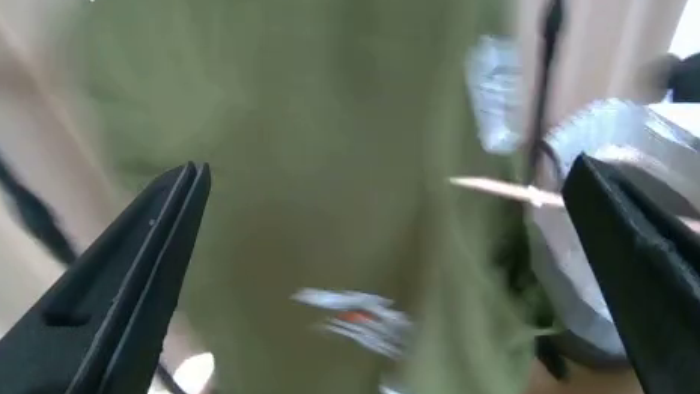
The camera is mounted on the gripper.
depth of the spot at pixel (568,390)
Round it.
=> 1.08 metres.
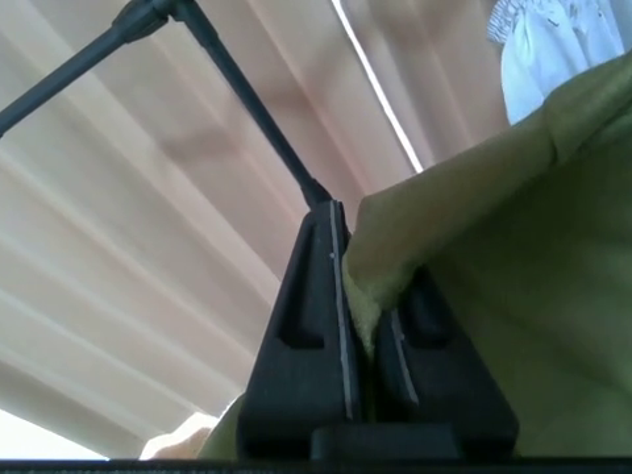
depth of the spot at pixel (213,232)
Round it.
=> 0.87 metres.
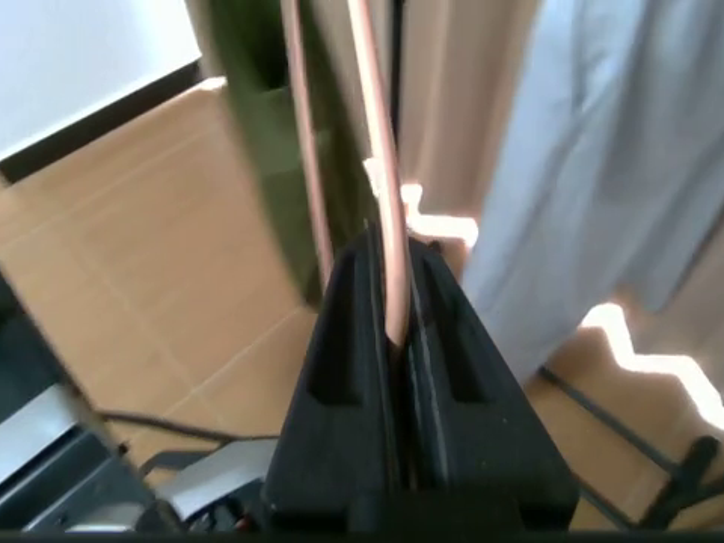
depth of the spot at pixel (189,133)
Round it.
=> 1.64 metres.
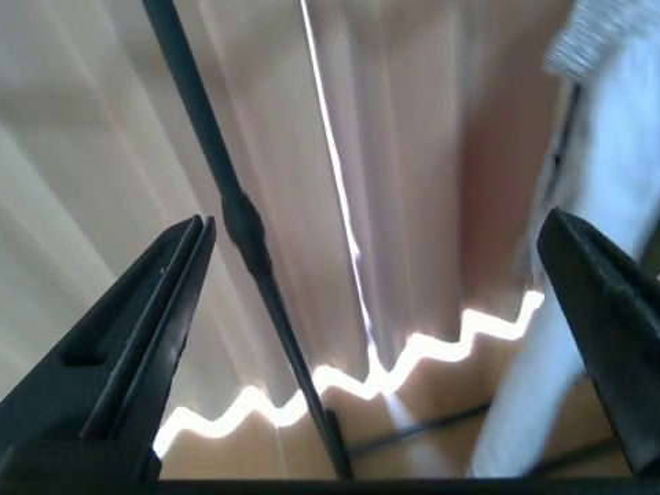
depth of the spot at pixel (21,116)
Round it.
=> 0.50 metres.
